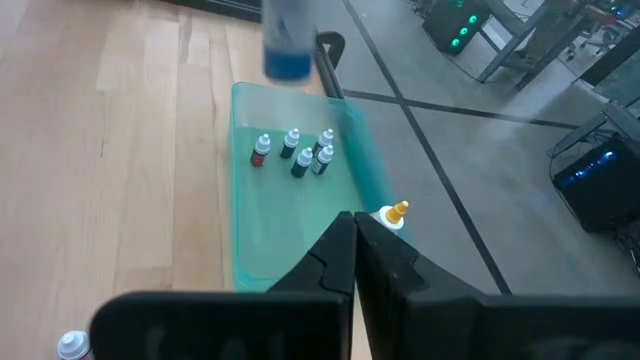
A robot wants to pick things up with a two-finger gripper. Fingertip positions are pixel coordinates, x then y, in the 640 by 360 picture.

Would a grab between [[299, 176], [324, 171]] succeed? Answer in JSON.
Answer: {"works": false, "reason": "slips"}

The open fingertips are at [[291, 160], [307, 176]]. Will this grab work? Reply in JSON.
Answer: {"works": true}

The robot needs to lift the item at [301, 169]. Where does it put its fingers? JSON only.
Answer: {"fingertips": [[285, 169], [311, 165]]}

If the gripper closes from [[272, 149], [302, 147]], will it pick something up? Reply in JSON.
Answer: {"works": true}

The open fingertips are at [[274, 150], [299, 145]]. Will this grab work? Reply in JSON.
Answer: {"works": true}

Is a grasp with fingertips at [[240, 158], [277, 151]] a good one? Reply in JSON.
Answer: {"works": true}

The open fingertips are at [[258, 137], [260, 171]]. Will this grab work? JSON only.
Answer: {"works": true}

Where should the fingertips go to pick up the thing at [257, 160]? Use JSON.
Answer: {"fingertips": [[240, 147], [278, 160]]}

